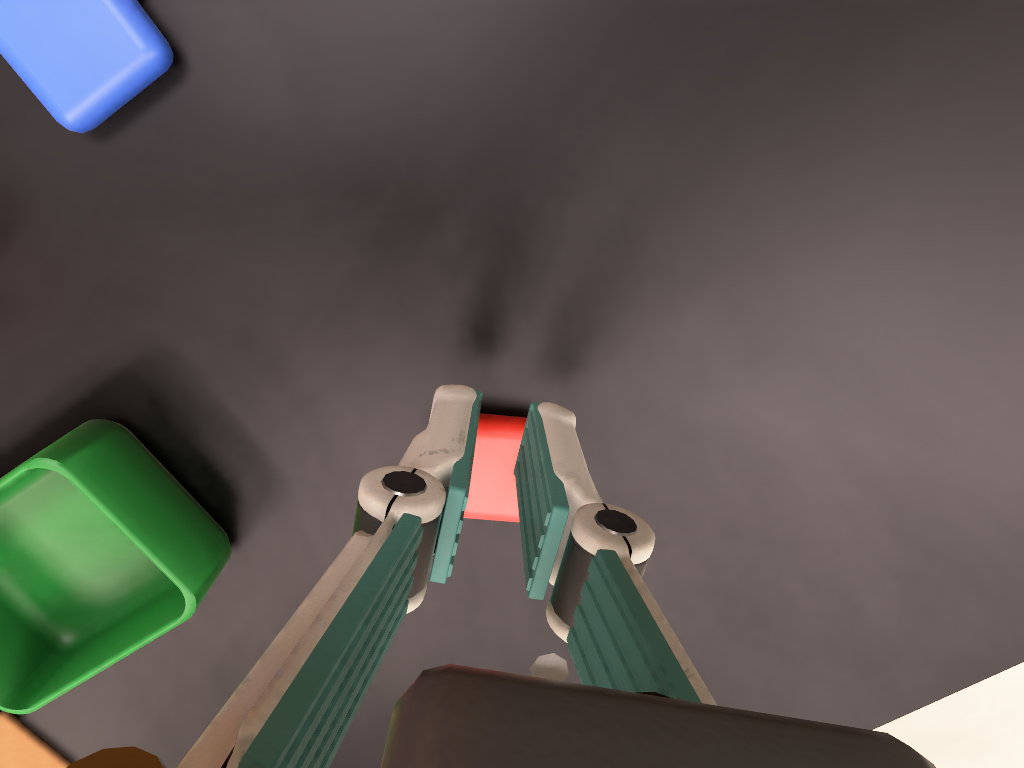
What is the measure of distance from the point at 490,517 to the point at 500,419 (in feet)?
0.120

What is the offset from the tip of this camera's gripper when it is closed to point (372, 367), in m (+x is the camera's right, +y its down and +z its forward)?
(-0.044, -0.026, 0.045)

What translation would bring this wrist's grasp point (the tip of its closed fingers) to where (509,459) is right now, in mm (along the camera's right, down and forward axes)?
(3, 6, 45)

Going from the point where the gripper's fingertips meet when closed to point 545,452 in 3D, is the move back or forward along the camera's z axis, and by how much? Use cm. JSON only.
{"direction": "back", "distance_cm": 1.8}

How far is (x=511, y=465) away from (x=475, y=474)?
0.013 metres

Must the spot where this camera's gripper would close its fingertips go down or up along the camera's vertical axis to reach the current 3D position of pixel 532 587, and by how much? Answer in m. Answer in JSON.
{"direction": "down", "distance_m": 0.024}

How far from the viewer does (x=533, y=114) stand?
19.0 cm

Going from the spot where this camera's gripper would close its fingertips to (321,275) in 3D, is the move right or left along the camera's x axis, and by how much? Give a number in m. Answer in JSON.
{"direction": "left", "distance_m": 0.058}

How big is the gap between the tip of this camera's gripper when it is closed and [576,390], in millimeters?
59

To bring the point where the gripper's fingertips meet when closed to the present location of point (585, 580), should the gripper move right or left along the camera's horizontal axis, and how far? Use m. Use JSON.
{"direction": "right", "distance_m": 0.018}

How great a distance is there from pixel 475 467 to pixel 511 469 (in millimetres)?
12

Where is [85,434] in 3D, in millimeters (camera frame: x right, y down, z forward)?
(-138, 16, 205)

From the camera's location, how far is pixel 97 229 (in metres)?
0.199

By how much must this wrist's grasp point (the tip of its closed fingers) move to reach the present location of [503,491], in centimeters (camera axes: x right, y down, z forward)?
(0.1, 1.7, 4.9)

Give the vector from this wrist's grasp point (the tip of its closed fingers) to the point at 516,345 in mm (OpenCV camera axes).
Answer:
(5, -33, 43)

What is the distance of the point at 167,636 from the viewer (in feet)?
0.832

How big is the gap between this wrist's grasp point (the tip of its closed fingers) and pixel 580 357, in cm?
6.0

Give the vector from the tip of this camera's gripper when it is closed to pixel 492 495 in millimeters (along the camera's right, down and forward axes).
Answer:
(-3, 19, 49)

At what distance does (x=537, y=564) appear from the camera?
13.5 cm

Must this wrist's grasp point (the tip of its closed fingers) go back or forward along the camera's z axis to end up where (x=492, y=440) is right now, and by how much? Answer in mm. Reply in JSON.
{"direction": "forward", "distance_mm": 42}
